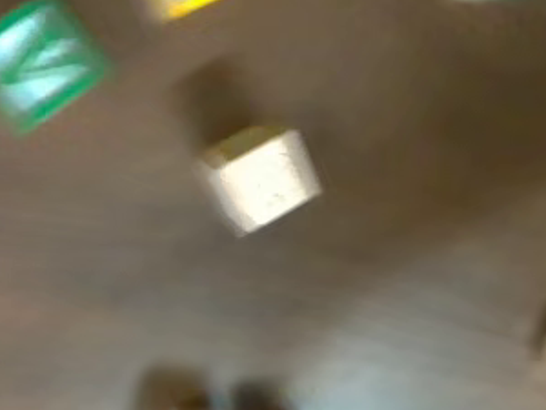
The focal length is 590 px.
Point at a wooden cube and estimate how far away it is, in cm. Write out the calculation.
Pixel: (257, 166)
Edges: (240, 132), (281, 213)
Span in pixels = √((281 - 240)² + (213 - 132)²) = 91 px
True span ≈ 3.8 cm
Depth = focal length · true span / span in pixels = 590 · 3.8 / 91 = 24.6 cm
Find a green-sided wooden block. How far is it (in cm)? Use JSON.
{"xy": [31, 61], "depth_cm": 18.8}
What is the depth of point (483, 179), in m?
0.333
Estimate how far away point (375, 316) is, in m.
0.329
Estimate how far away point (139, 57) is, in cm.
23.0
